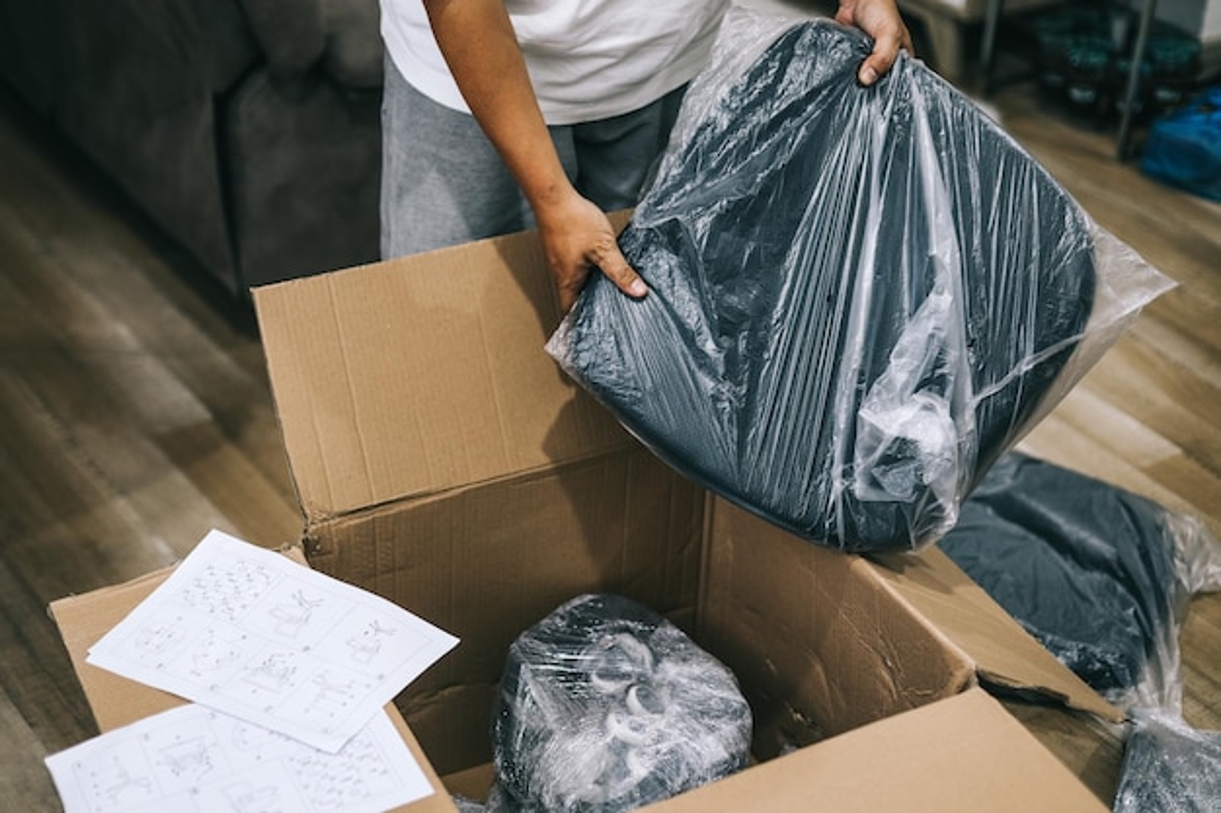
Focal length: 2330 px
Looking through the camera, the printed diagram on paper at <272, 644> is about 2.32 metres away.
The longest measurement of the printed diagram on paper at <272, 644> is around 0.31 metres.
